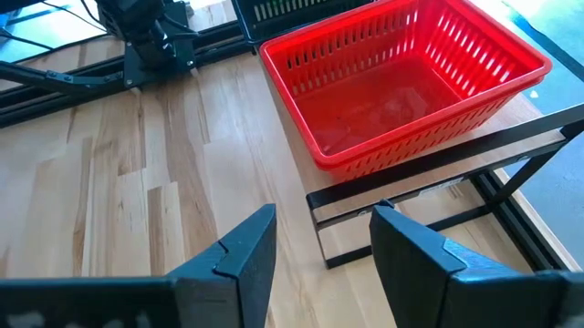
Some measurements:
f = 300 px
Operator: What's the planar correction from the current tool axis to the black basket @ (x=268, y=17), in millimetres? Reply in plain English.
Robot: To line the gripper up with the black basket @ (x=268, y=17) in its own frame, it should move 43 millimetres left and 93 millimetres up.
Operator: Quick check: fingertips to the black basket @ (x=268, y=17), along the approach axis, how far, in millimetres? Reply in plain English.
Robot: The forward offset of the black basket @ (x=268, y=17) from the gripper's fingertips along the gripper's pointing direction is 266 millimetres.
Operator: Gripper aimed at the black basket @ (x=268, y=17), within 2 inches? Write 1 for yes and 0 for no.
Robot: 0
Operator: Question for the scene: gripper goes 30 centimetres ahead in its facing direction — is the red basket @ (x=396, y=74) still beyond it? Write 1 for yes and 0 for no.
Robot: 0
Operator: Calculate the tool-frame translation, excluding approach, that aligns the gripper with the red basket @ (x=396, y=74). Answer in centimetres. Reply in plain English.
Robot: To center the red basket @ (x=396, y=74) on the tool axis, the gripper moves 7.6 centimetres right and 3.8 centimetres up.
